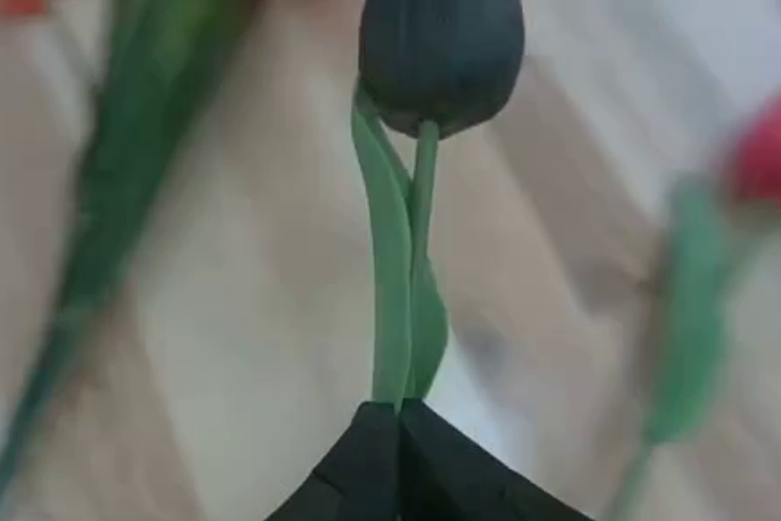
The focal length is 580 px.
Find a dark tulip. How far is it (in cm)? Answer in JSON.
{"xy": [439, 50], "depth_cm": 10.7}
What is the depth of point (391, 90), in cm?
11.1
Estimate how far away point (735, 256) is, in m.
0.19
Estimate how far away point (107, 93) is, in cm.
17.4
